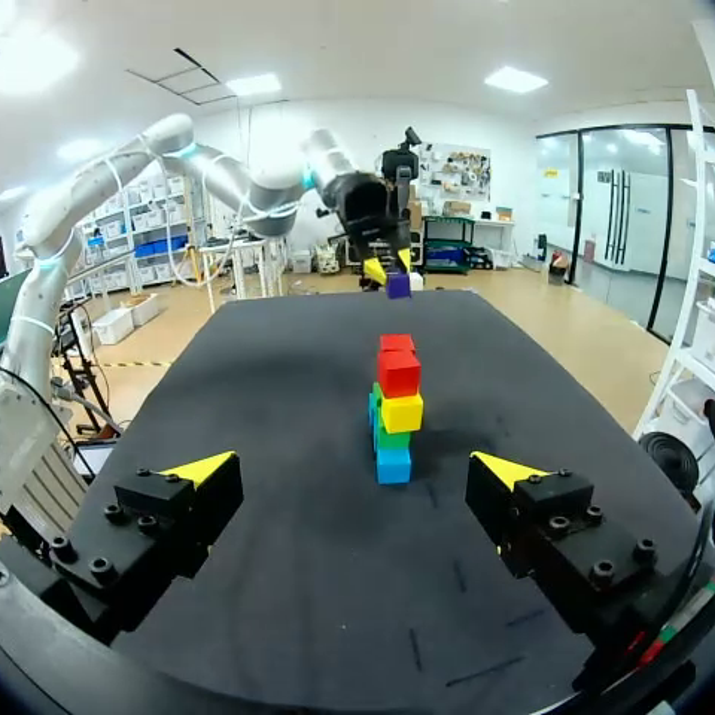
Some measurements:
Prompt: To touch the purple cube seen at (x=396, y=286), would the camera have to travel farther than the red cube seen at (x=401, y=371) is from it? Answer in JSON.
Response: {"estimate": "yes"}

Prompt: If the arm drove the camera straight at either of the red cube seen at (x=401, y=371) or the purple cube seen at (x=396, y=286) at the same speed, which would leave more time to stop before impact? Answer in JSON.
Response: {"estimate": "the purple cube"}

